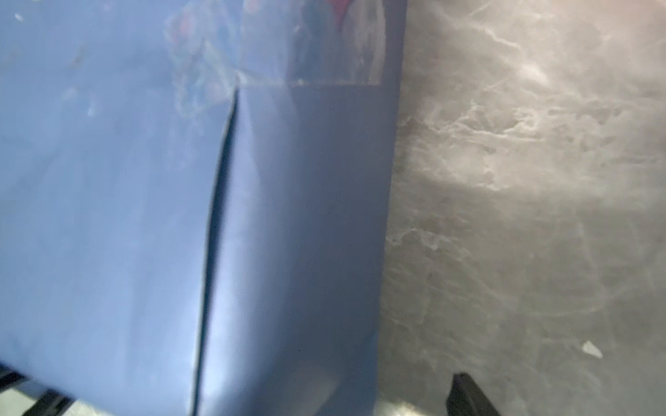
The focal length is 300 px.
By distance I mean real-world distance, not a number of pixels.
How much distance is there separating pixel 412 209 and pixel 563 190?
0.05 meters

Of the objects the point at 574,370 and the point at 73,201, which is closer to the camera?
the point at 73,201

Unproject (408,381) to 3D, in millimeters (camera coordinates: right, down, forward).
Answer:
(30, 64, 115)

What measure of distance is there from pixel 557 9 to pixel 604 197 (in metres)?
0.07

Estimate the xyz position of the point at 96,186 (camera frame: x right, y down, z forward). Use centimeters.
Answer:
(-4.6, -0.4, 6.7)

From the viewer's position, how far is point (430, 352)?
0.369 ft

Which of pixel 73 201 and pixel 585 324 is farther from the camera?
pixel 585 324

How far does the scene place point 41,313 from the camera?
0.07m

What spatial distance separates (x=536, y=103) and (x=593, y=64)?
0.02 meters

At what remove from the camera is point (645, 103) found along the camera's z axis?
3.47 inches

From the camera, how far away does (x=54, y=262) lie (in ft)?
0.23

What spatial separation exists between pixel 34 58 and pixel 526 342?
0.16 m

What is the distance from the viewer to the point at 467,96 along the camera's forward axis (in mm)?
111

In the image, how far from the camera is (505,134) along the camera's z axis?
0.10 meters

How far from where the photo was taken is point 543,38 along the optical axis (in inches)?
4.00

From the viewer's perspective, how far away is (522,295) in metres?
0.10

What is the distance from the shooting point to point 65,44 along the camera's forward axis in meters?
0.08

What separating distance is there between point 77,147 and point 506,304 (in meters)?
0.13

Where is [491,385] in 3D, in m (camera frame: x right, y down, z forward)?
(0.058, 0.061, 0.103)

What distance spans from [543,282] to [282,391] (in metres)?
0.09

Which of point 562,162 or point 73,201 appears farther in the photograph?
point 562,162
